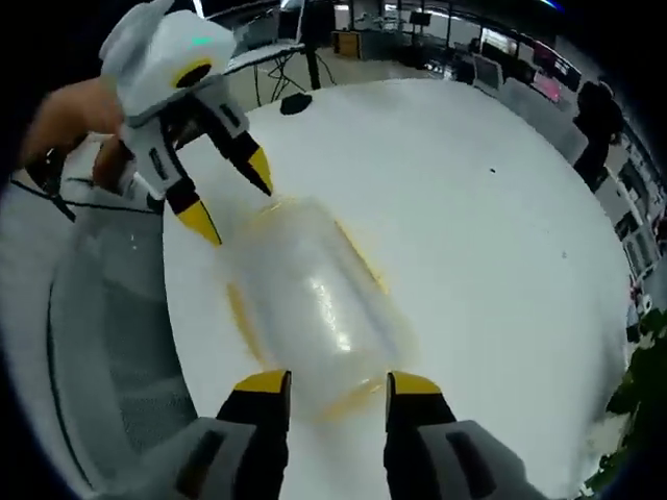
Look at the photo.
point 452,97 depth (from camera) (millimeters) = 462
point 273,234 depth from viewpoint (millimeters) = 269
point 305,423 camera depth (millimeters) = 176
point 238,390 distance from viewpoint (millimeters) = 75
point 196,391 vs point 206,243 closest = point 196,391
